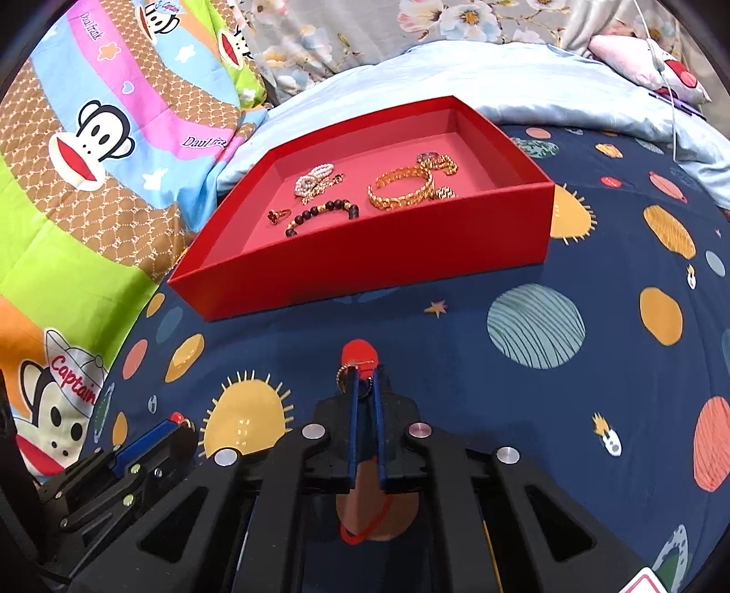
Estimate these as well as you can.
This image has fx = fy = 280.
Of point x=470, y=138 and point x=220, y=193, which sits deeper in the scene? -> point x=220, y=193
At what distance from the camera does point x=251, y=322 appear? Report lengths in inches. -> 7.2
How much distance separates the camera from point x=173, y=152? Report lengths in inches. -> 16.0
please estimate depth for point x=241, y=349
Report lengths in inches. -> 6.7
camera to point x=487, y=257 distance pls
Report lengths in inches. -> 5.3
